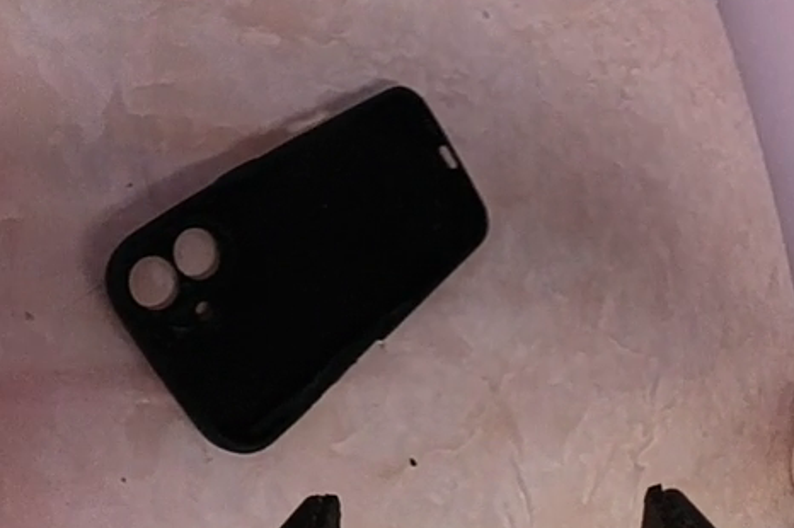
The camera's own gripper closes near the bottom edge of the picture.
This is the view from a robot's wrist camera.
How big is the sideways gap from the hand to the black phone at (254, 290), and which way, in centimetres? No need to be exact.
left: 8
